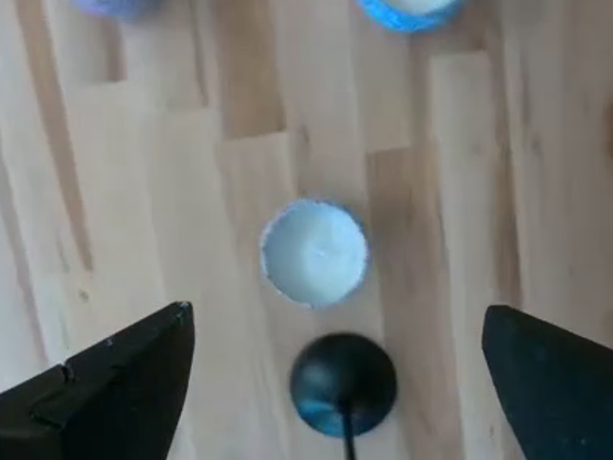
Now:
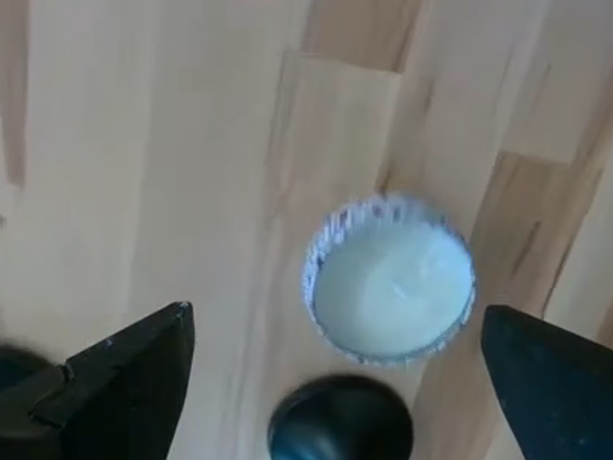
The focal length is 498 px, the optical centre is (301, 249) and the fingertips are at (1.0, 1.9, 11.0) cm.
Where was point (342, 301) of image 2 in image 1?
[291, 270]
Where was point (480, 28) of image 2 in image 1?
[320, 88]
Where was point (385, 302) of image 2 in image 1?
[320, 264]
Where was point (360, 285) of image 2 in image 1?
[300, 258]
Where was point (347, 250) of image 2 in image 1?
[277, 235]
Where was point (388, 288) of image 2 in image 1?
[317, 254]
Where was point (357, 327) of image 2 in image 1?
[308, 285]
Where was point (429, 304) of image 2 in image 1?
[348, 257]
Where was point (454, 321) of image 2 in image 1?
[366, 261]
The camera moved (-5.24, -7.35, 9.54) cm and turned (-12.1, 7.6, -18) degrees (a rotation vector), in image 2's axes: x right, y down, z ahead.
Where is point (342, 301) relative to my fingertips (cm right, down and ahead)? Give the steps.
In image 1: (291, 270)
Lens distortion: small
Corrected for the turn = (291, 270) rotated by (12.1, -7.6, 18) degrees = (235, 150)
Parallax in y = 150 - 301 = -151 px
Pixels from centre = 150 - 249 = -99 px
Depth = (focal length · move down - pixels from centre · move ahead) / parallax = (498 · (-7.35) - (-99) · 9.54) / (-151) = (-3660.3 - (-944.46)) / (-151) = -2715.84 / (-151) = 18.0 cm
Right of the camera = (x - centre x) · depth / focal length = (342 - 301) · 18.0 / 498 = 1.5 cm
Down from the camera = (y - centre y) · depth / focal length = (301 - 249) · 18.0 / 498 = 1.9 cm
Offset = (right, down, depth) - fingertips = (1.5, 1.9, 18.0) - (1.0, 1.9, 11.0) = (0.5, 0.0, 7.0) cm
If I closed now, would that point be between the fingertips? no
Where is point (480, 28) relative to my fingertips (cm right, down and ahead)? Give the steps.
In image 1: (320, 88)
Lens distortion: small
Corrected for the turn = (320, 88) rotated by (12.1, -7.6, 18) degrees = (324, -31)
Parallax in x = 324 - 480 = -156 px
Pixels from centre = 324 - 301 = 23 px
Depth = (focal length · move right - pixels from centre · move ahead) / parallax = (498 · (-5.24) - 23 · 9.54) / (-156) = (-2609.52 - 219.42) / (-156) = -2828.94 / (-156) = 18.1 cm
Right of the camera = (x - centre x) · depth / focal length = (480 - 301) · 18.1 / 498 = 6.5 cm
Down from the camera = (y - centre y) · depth / focal length = (28 - 249) · 18.1 / 498 = -8.0 cm
Offset = (right, down, depth) - fingertips = (6.5, -8.0, 18.1) - (1.0, 1.9, 11.0) = (5.5, -9.9, 7.1) cm
If I closed now, would that point be between the fingertips? no
